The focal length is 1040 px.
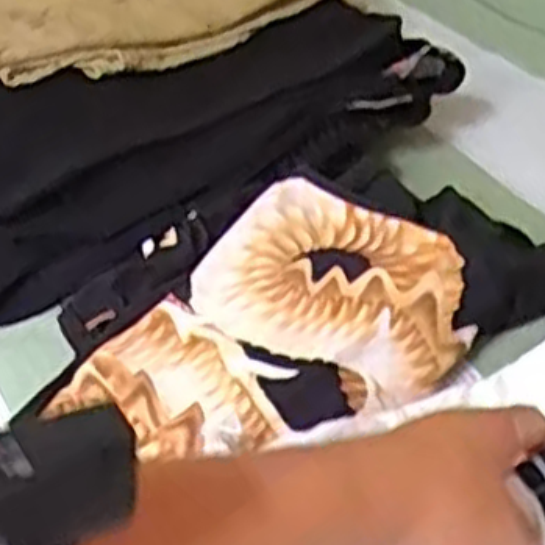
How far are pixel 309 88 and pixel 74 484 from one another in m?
0.415

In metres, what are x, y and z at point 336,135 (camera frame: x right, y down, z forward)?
(0.037, -0.080, 0.615)

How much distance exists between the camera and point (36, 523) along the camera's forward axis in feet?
0.862

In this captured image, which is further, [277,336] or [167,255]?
[167,255]

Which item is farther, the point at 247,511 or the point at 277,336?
the point at 277,336

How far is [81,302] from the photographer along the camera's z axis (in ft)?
1.810

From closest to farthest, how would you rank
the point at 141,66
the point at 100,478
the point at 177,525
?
the point at 100,478
the point at 177,525
the point at 141,66

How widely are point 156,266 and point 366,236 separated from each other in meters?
0.114

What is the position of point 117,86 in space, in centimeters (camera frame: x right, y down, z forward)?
(-10.2, -12.3, 68.9)

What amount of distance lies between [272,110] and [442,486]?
322 millimetres

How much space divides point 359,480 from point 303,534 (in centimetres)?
2.6

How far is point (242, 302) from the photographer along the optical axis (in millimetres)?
528

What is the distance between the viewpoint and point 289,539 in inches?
13.29

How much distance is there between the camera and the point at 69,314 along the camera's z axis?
555 mm

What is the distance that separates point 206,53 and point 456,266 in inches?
10.98

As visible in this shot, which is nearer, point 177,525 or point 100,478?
point 100,478

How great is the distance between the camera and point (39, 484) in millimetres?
260

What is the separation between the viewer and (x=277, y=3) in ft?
2.417

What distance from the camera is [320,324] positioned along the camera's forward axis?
515 millimetres

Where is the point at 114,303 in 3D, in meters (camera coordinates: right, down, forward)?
(-0.085, 0.017, 0.556)

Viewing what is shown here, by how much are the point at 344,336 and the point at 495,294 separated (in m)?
0.089

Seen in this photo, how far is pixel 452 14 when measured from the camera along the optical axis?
0.940m

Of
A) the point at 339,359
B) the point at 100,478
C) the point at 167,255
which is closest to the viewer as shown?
the point at 100,478
